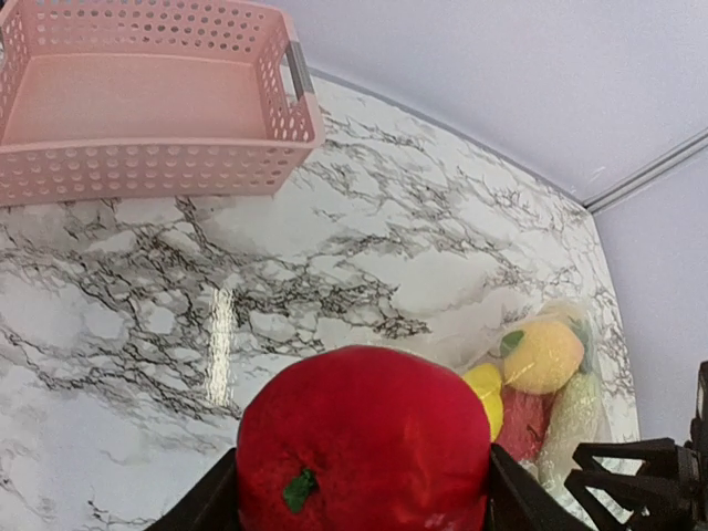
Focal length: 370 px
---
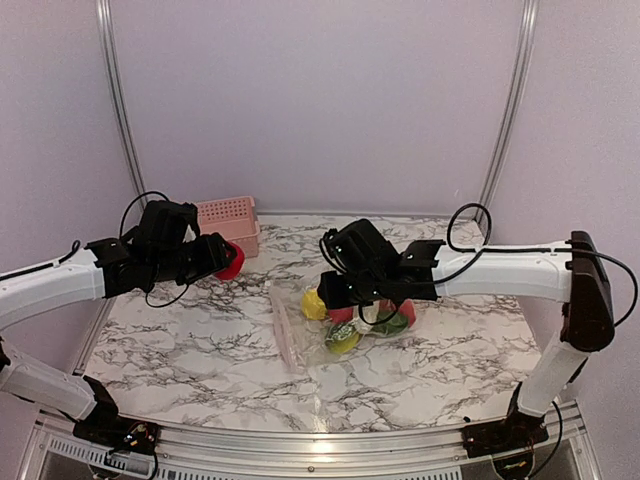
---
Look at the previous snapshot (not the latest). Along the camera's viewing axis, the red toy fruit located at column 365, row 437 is 2.8 inches out.
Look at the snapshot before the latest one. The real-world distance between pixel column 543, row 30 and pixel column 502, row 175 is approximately 9.9 inches.
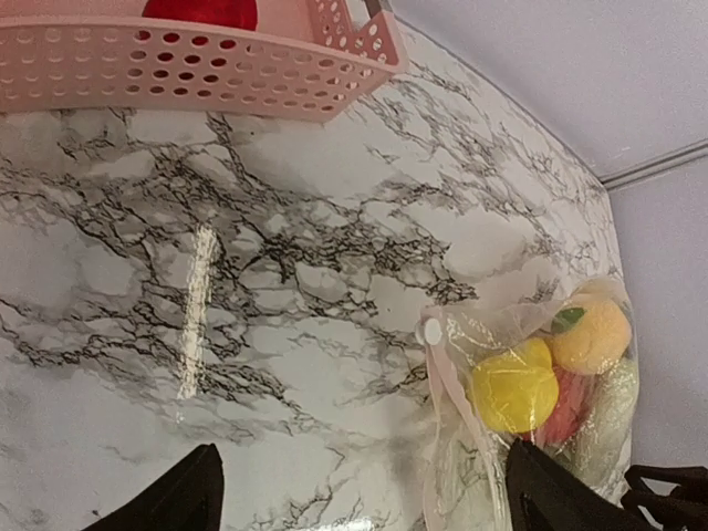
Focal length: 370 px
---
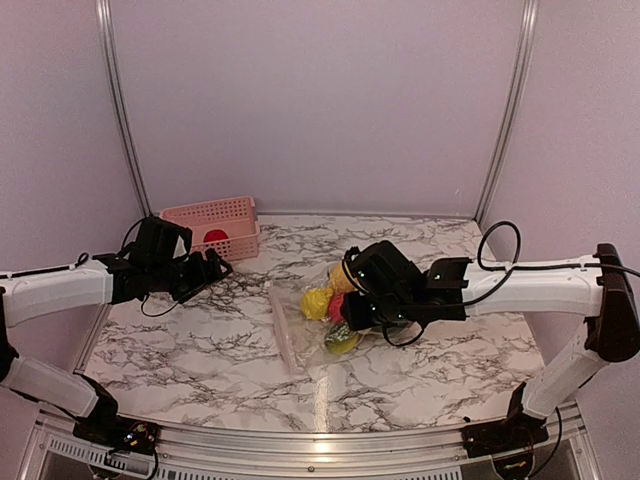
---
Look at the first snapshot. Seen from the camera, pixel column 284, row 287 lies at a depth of 12.4 inches.
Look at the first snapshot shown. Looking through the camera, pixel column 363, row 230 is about 15.0 inches away.
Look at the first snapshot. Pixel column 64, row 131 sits 9.8 inches from the camera.
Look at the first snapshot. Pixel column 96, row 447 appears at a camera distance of 7.6 inches.
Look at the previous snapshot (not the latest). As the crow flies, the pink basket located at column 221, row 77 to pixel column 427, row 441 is 11.4 inches.
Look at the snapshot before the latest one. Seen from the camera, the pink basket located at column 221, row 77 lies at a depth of 7.3 inches.
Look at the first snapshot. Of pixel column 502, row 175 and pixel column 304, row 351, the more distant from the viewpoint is pixel column 502, row 175.
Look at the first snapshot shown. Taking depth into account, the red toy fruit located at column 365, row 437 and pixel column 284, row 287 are 9.9 inches apart.
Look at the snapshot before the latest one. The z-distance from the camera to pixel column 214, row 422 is 7.3 inches.
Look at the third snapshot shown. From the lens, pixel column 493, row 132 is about 17.2 inches away.
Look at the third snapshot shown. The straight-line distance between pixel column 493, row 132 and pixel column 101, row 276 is 17.7 inches.
